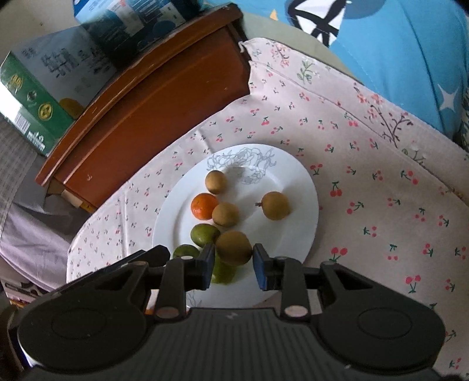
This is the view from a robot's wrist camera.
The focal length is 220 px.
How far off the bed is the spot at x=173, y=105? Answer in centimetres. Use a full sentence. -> Measured up from the bed, the spot at x=173, y=105 is at 6.5 centimetres.
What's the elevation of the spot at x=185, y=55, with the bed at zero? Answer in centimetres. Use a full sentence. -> The spot at x=185, y=55 is 12.4 centimetres above the bed.
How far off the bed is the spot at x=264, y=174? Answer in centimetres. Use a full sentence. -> Relative to the bed, the height of the spot at x=264, y=174 is 0.0 centimetres.
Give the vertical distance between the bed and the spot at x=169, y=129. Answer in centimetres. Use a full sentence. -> Relative to the bed, the height of the spot at x=169, y=129 is 3.2 centimetres.
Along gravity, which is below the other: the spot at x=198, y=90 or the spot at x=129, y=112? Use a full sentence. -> Of the spot at x=198, y=90 and the spot at x=129, y=112, the spot at x=198, y=90 is lower.
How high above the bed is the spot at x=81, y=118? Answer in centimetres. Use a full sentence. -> The spot at x=81, y=118 is 16.3 centimetres above the bed.
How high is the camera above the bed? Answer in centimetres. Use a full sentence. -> The lens's height over the bed is 18.9 centimetres.
